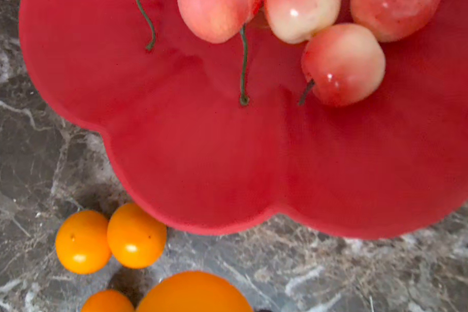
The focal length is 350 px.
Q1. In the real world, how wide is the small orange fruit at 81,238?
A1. 1.1 in

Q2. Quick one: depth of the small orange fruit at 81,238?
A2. 7.5 in

